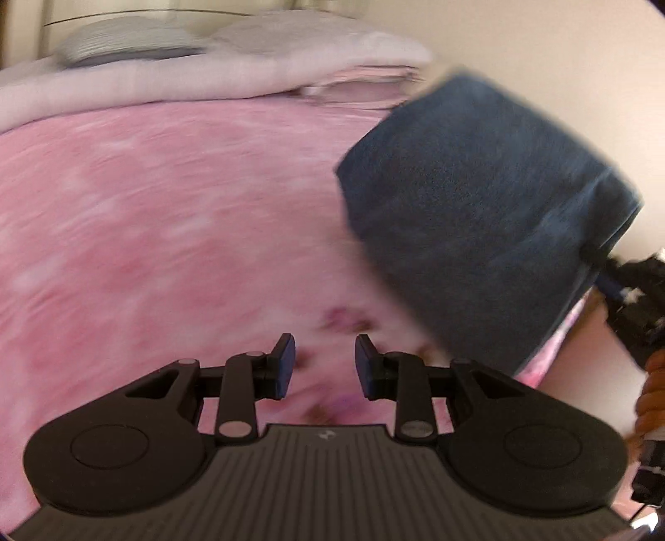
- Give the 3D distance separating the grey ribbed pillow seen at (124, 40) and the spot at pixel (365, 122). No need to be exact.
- Approx. 68 centimetres
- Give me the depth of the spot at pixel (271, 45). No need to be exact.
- Approx. 71 centimetres
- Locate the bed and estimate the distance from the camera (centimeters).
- (166, 217), 33 centimetres
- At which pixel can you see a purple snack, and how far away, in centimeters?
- I don't see a purple snack.
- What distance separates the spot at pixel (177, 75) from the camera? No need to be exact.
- Approx. 55 centimetres
